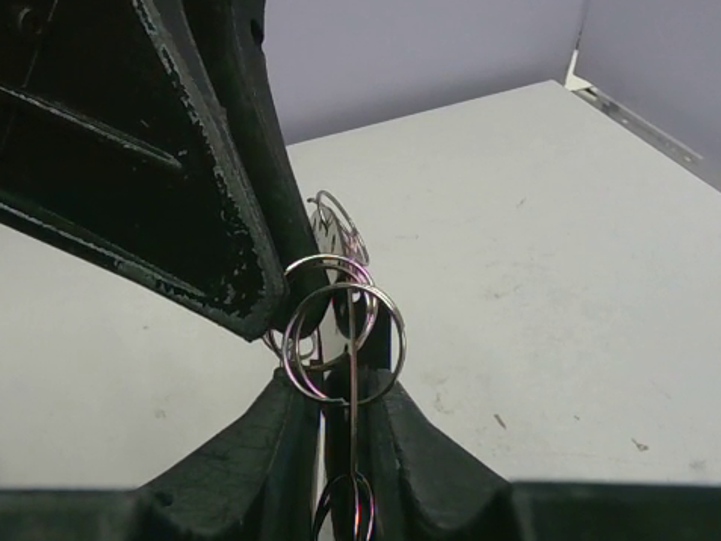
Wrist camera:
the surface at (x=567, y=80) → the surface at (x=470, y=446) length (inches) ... 23
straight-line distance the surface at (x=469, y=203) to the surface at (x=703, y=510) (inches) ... 24
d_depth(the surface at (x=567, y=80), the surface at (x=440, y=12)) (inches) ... 5
